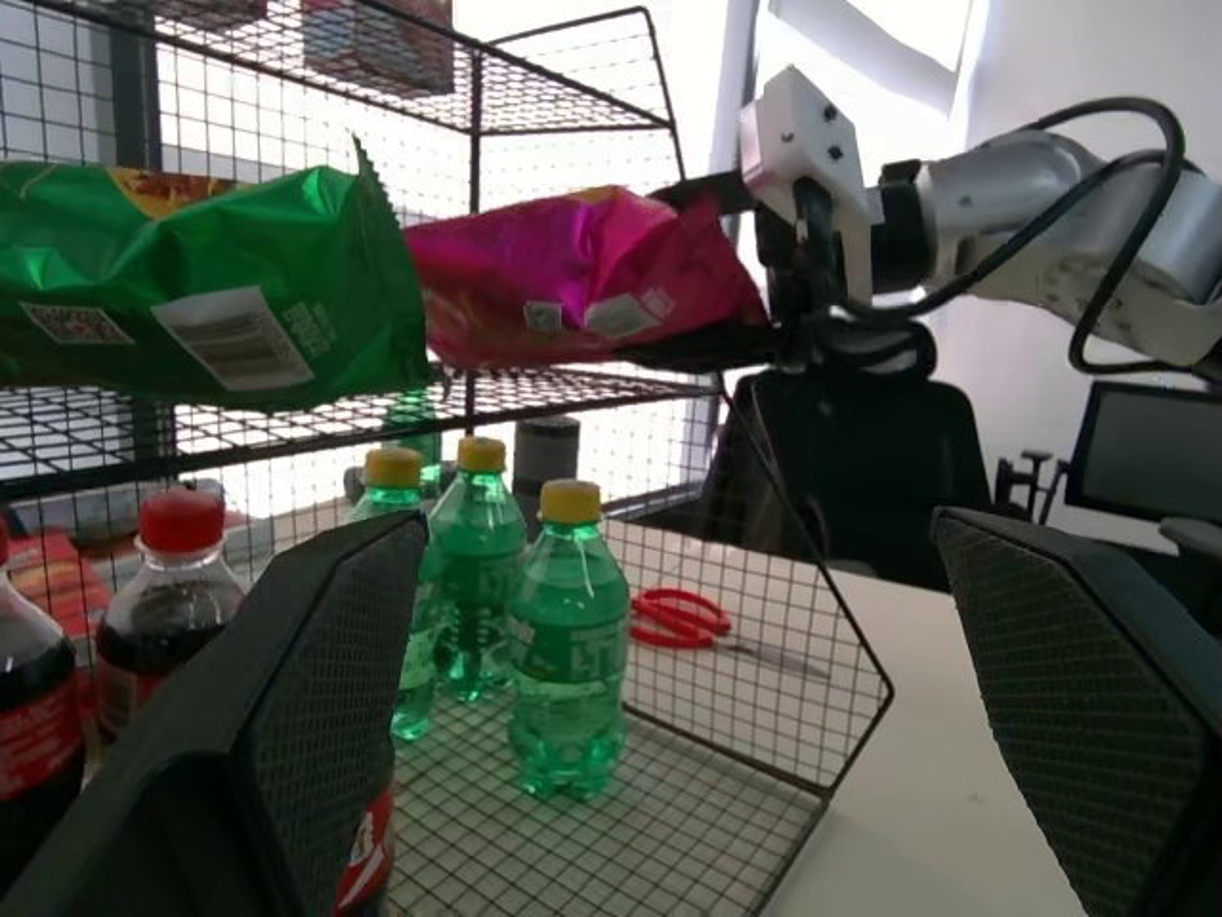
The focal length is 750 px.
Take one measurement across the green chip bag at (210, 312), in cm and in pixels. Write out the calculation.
Physical size ≈ 5.4 cm
Edges: (204, 178), (215, 403)
Apparent size = sqrt((215 - 204)^2 + (403 - 178)^2) = 225 px
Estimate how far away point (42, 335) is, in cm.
15.7
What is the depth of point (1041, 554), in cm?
7.8
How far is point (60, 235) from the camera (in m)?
0.15
